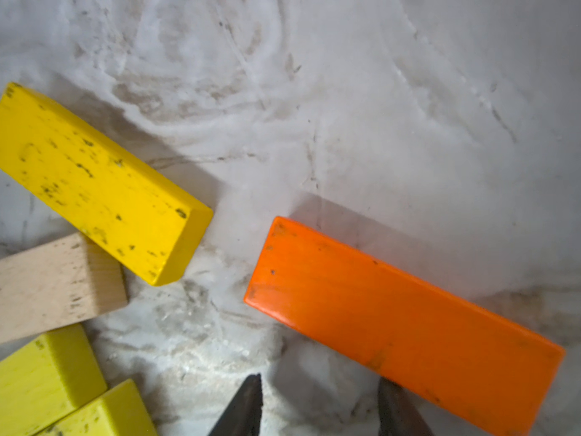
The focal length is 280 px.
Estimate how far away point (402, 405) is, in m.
0.078
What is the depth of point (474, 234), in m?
0.093
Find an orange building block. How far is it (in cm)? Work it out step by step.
Location: (404, 328)
Opposite edges: (259, 257), (543, 399)
Span in pixels = sqrt((543 - 259)**2 + (399 - 257)**2) = 318 px
True span ~ 8.8 cm
Depth = focal length * true span / span in pixels = 280 * 8.8 / 318 = 7.7 cm
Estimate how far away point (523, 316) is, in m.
0.090
